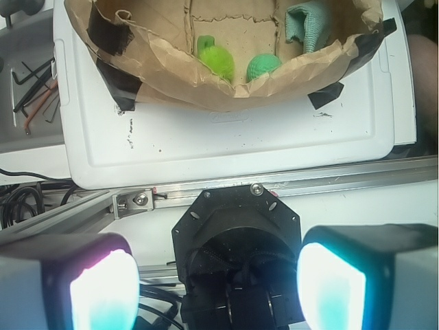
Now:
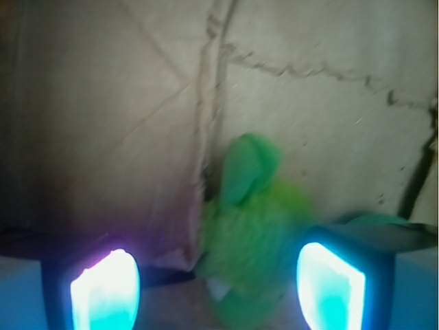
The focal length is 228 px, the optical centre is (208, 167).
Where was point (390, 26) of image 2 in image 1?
out of view
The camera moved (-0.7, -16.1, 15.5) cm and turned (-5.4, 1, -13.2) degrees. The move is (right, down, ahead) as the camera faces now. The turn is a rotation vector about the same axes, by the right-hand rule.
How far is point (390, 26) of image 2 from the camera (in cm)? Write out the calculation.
Match in image 1: out of view, so can't triangulate
Depth by eye ≈ 9.1 cm
